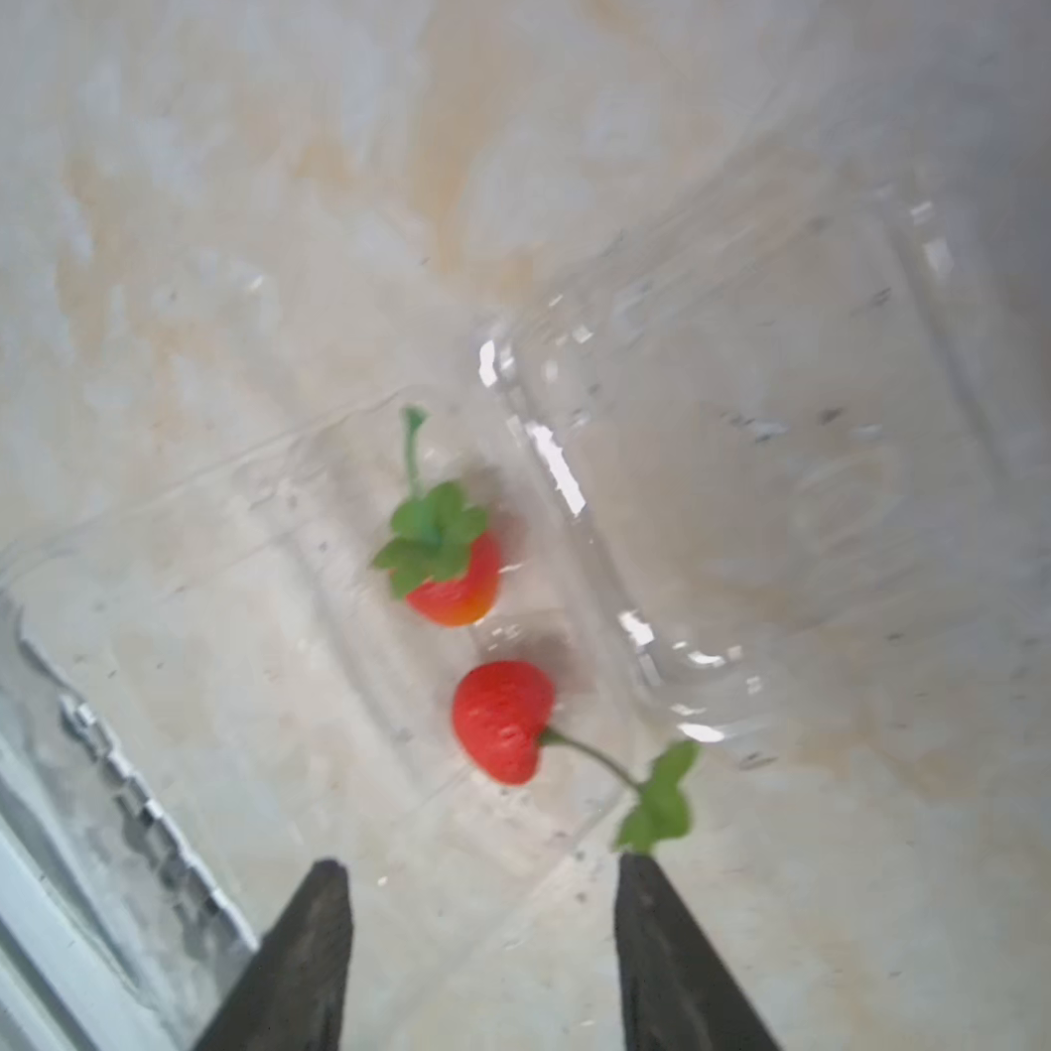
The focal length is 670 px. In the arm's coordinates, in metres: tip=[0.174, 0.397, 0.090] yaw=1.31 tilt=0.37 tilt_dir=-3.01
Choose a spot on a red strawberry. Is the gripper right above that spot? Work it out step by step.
Red strawberry: pixel (504, 697)
Spot straight below the gripper: (535, 667)
Gap right in the image ~ -0.006 m
Gap up in the image ~ -0.005 m
Image right, in the arm's axes = (cos(yaw), sin(yaw)) = (cos(1.31), sin(1.31)) = (0.258, 0.966)
Image up, in the arm's axes = (-sin(yaw), cos(yaw)) = (-0.966, 0.258)
Move = gap right * image right + gap up * image up = -0.006 * (0.258, 0.966) + (-0.005) * (-0.966, 0.258) = (0.003, -0.007) m
Goal = tip + move = (0.174, 0.397) + (0.003, -0.007) = (0.177, 0.390) m
Distance to move = sqrt(0.003**2 + (-0.007)**2) = 0.008 m
Lined up (within 0.02 m)? 0.008 < 0.02, so yes
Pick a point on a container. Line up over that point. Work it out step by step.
Container: pixel (722, 458)
Spot straight below the gripper: (535, 667)
Gap right in the image ~ 0.042 m
Gap up in the image ~ 0.047 m
Image right, in the arm's axes = (cos(yaw), sin(yaw)) = (cos(1.31), sin(1.31)) = (0.258, 0.966)
Image up, in the arm's axes = (-sin(yaw), cos(yaw)) = (-0.966, 0.258)
Move = gap right * image right + gap up * image up = 0.042 * (0.258, 0.966) + 0.047 * (-0.966, 0.258) = (-0.035, 0.053) m
Goal = tip + move = (0.174, 0.397) + (-0.035, 0.053) = (0.139, 0.450) m
Distance to move = sqrt((-0.035)**2 + 0.053**2) = 0.064 m
Lined up already (within 0.02 m)? 0.064 >= 0.02, so no
